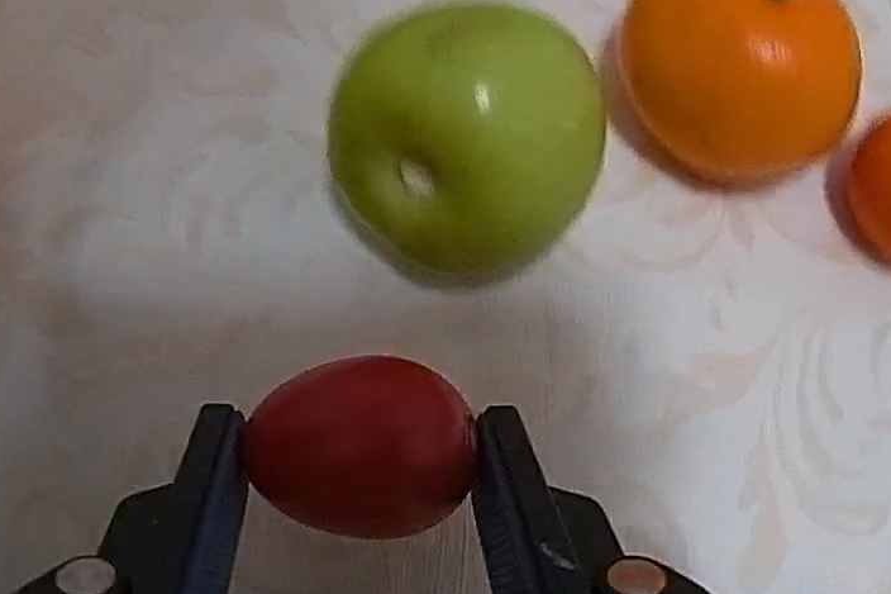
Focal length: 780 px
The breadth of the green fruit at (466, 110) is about 5.0 centimeters.
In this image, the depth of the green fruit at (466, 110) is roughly 12.6 centimeters.
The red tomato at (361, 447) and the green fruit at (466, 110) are 5.8 centimeters apart.
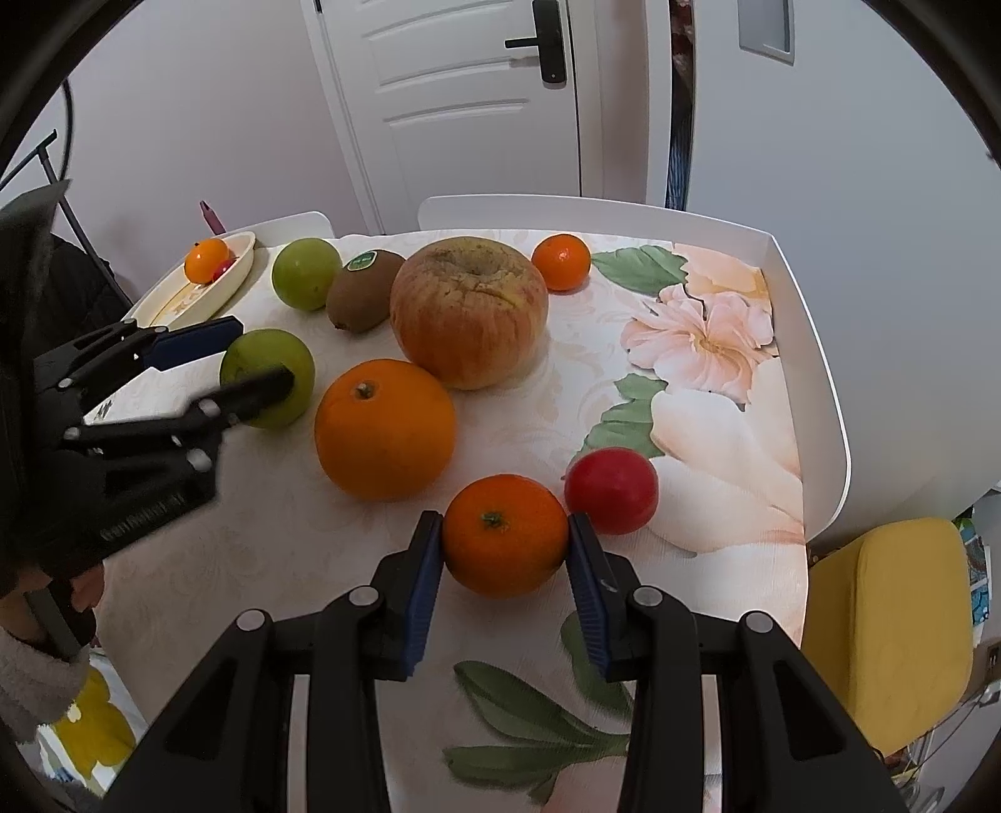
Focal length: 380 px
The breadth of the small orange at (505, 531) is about 3.5 centimeters.
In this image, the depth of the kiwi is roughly 20.2 centimeters.
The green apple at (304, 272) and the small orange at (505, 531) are 22.4 centimeters apart.
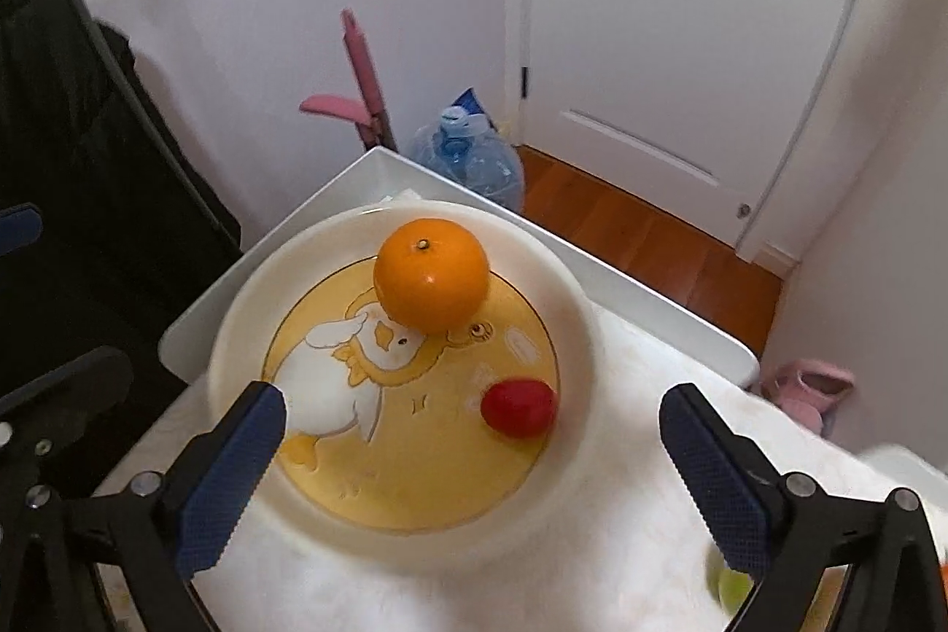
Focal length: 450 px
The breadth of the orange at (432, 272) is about 5.8 centimeters.
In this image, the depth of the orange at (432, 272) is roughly 21.2 centimeters.
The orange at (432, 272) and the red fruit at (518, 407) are 7.4 centimeters apart.
